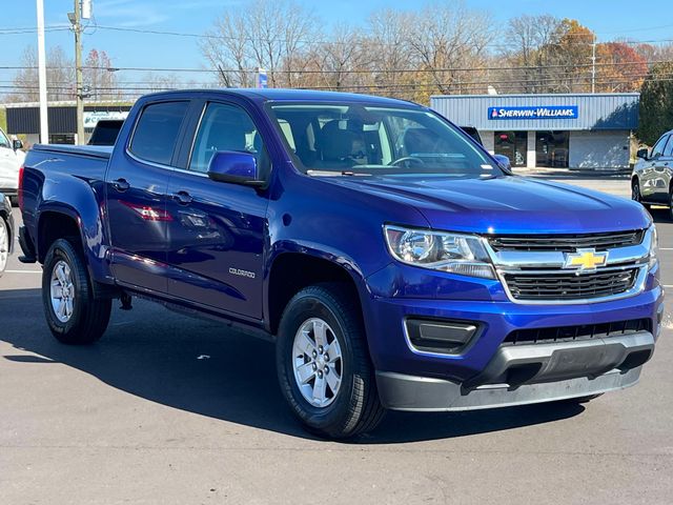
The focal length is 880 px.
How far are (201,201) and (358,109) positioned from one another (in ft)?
4.08

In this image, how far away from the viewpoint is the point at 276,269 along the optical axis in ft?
16.6

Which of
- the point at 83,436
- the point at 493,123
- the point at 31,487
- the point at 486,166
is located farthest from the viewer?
the point at 493,123

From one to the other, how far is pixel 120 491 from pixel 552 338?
222 cm

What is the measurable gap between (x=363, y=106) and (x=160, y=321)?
3.36 m

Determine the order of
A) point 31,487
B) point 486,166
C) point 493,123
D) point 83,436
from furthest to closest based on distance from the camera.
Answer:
point 493,123
point 486,166
point 83,436
point 31,487

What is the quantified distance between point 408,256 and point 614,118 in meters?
56.2

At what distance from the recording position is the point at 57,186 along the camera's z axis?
23.3ft

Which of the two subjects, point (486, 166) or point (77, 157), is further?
point (77, 157)

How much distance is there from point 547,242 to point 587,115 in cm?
5576

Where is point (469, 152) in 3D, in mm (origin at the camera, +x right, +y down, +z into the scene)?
(925, -698, 6105)

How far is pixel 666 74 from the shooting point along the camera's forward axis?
5325 centimetres

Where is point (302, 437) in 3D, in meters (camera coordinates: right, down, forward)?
(-0.19, 1.03, 4.91)

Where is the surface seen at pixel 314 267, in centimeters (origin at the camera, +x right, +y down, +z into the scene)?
(-12, 9, 501)

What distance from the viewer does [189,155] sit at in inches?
233

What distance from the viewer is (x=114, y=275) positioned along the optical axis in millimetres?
6523

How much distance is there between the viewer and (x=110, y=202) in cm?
646

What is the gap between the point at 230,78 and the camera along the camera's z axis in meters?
68.8

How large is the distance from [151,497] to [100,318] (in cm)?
328

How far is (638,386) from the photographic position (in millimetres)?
6027

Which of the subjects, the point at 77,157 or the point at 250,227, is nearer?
the point at 250,227

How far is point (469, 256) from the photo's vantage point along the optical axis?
4.26 meters

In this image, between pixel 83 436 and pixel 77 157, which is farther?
pixel 77 157
